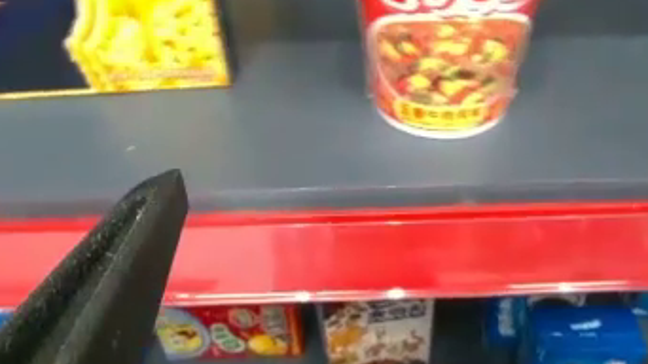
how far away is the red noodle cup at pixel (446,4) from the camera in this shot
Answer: Somewhere near 23.7 centimeters.
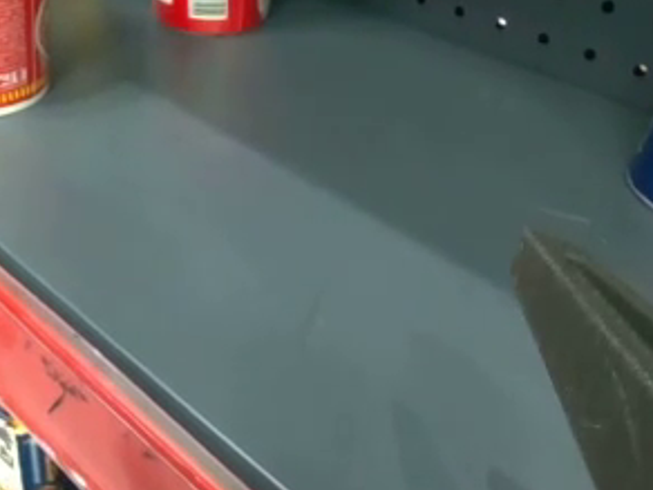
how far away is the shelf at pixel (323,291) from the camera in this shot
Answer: Somewhere near 27.9 centimeters.
